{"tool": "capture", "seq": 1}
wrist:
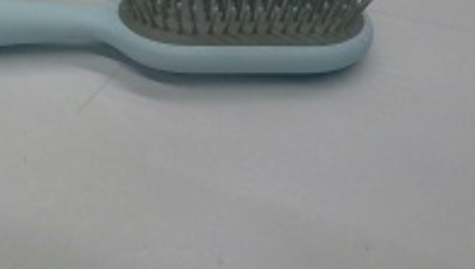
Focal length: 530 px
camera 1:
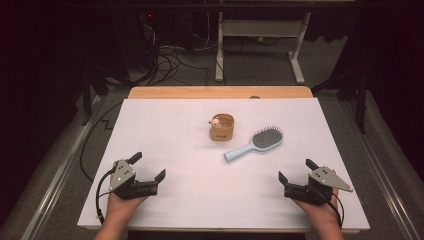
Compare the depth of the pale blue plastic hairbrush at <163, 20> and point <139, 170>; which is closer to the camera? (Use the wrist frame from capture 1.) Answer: Point <139, 170>
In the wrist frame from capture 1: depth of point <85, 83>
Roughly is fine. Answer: 8 inches
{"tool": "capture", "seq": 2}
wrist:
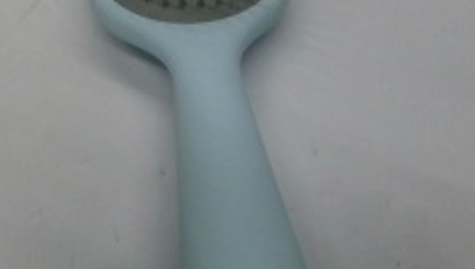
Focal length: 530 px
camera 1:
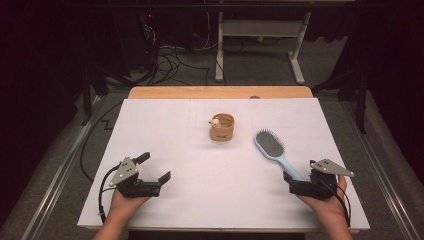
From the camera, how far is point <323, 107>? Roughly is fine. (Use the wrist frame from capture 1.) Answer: 8 inches
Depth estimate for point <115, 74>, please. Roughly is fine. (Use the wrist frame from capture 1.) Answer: 9 inches
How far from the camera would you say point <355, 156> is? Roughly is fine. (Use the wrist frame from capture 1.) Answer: 8 inches
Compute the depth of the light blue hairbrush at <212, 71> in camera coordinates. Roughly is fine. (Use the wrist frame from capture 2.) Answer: 6 inches
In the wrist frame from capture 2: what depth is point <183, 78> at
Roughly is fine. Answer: 6 inches
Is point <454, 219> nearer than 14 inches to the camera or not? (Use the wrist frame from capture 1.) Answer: Yes
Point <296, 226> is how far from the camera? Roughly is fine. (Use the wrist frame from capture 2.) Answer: 6 inches
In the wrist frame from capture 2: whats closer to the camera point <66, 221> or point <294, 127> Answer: Point <66, 221>
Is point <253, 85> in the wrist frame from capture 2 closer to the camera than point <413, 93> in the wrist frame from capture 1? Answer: Yes
